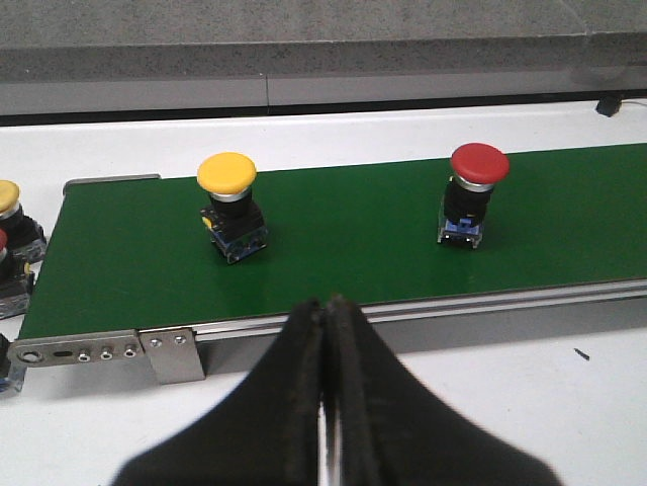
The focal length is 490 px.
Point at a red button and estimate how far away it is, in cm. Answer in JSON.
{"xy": [479, 162], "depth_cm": 32.9}
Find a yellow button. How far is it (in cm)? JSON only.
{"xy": [225, 172], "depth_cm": 31.9}
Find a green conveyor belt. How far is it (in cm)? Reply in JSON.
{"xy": [133, 262], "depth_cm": 35.9}
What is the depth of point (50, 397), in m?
0.359
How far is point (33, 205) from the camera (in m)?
0.493
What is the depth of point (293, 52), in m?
0.546
